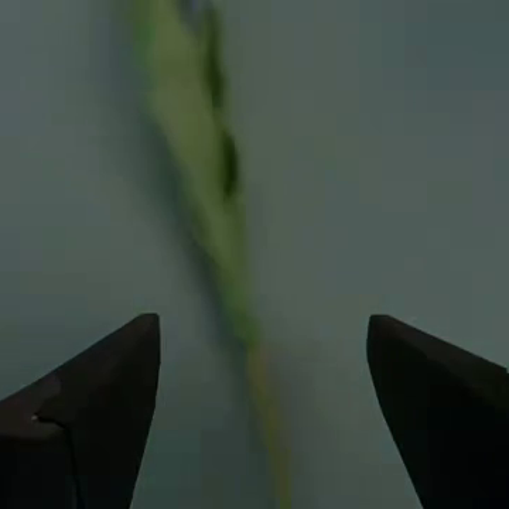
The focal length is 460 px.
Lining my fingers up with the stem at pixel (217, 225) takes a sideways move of 1.3 cm left.
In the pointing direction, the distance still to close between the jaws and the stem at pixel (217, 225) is 3.3 cm.
